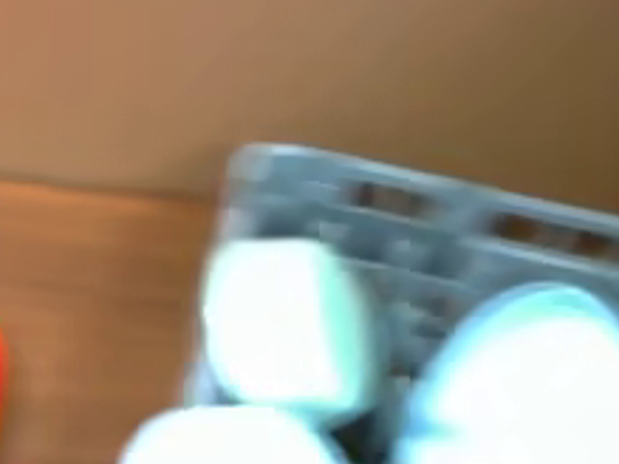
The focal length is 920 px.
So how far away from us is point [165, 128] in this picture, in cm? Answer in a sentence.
Point [165, 128] appears at a camera distance of 65.1 centimetres.
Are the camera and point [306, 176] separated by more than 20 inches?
Yes.
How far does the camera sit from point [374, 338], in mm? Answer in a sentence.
Seen from the camera, point [374, 338] lies at a depth of 552 millimetres.
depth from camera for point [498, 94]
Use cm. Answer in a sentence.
From the lens, point [498, 94] is about 64.6 centimetres away.
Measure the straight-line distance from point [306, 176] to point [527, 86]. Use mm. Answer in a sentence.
Taking depth into account, point [306, 176] and point [527, 86] are 168 millimetres apart.
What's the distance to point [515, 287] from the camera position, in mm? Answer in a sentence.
The depth of point [515, 287] is 657 millimetres.
